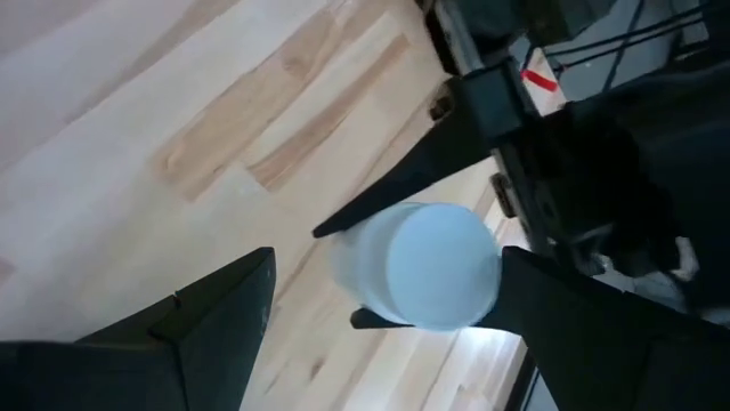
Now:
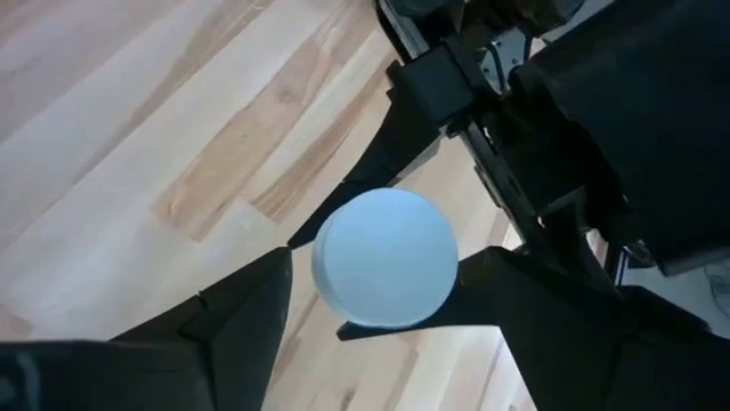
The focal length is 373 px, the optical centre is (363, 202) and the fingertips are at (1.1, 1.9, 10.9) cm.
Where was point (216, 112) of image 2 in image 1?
[221, 71]
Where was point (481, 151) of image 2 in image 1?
[511, 166]
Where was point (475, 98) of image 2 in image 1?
[522, 123]
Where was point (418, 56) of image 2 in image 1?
[472, 71]
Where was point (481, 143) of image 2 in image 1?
[513, 159]
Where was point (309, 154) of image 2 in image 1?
[310, 127]
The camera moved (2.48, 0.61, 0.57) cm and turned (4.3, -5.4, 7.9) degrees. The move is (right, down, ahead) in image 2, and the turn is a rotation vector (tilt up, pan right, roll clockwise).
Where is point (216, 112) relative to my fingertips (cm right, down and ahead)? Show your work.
In image 1: (221, 71)
Lens distortion: small
With the camera's turn undone = (221, 71) rotated by (-4.3, 5.4, -7.9) degrees = (249, 122)
Disparity in x = 249 - 216 = 33 px
Pixels from centre = 249 - 363 = -114 px
Depth = (focal length × move right - pixels from centre × move ahead) / disparity = (373 × 2.48 - (-114) × 0.57) / 33 = (925.04 - (-64.98)) / 33 = 990.02 / 33 = 30.0 cm
Right of the camera = (x - centre x) × depth / focal length = (216 - 363) × 30.0 / 373 = -11.8 cm
Down from the camera = (y - centre y) × depth / focal length = (112 - 202) × 30.0 / 373 = -7.2 cm
Offset = (right, down, depth) - fingertips = (-11.8, -7.2, 30.0) - (1.1, 1.9, 10.9) = (-12.9, -9.1, 19.1) cm
Would closing now pinch that exact spot? no
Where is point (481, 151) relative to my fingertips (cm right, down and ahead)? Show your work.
In image 1: (511, 166)
Lens distortion: small
With the camera's turn undone = (511, 166) rotated by (-4.3, 5.4, -7.9) degrees = (547, 170)
Disparity in x = 547 - 481 = 66 px
Pixels from centre = 547 - 363 = 184 px
Depth = (focal length × move right - pixels from centre × move ahead) / disparity = (373 × 2.48 - 184 × 0.57) / 66 = (925.04 - 104.88) / 66 = 820.16 / 66 = 12.4 cm
Right of the camera = (x - centre x) × depth / focal length = (481 - 363) × 12.4 / 373 = 3.9 cm
Down from the camera = (y - centre y) × depth / focal length = (151 - 202) × 12.4 / 373 = -1.7 cm
Offset = (right, down, depth) - fingertips = (3.9, -1.7, 12.4) - (1.1, 1.9, 10.9) = (2.8, -3.6, 1.5) cm
Would closing now pinch that exact spot? no
